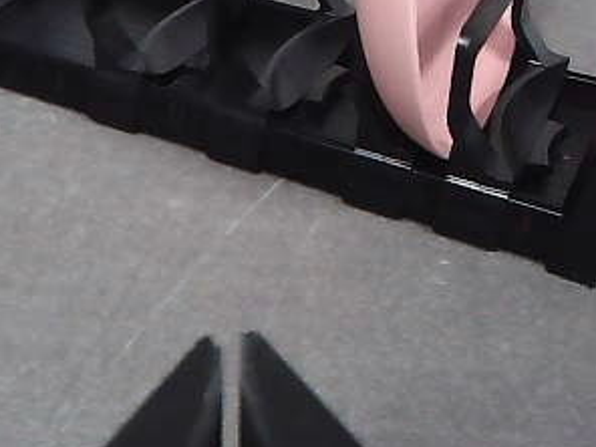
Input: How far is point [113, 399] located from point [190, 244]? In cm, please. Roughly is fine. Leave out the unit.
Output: 7
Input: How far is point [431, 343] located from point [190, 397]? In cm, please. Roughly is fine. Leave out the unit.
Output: 20
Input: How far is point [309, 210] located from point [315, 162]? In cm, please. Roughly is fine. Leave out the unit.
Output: 2
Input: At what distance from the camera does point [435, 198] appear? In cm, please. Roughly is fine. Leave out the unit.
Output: 34
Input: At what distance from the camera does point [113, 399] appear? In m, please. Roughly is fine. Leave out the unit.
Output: 0.27
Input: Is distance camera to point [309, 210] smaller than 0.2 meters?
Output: No
